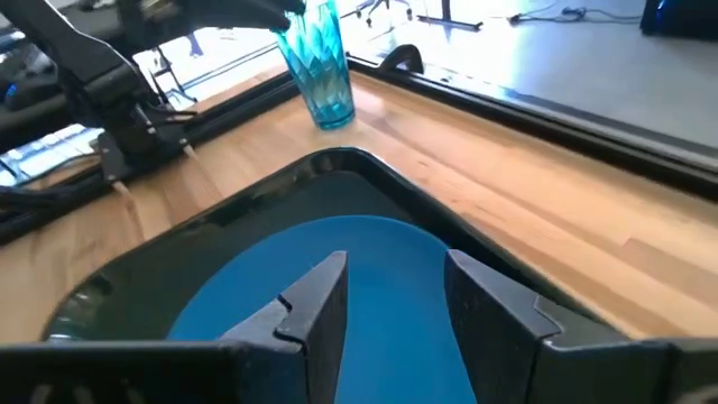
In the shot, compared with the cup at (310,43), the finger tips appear lower.
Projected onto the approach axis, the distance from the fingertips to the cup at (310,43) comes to 0.39 meters.
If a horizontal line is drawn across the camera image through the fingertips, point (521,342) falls below it.
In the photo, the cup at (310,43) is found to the left of the gripper.
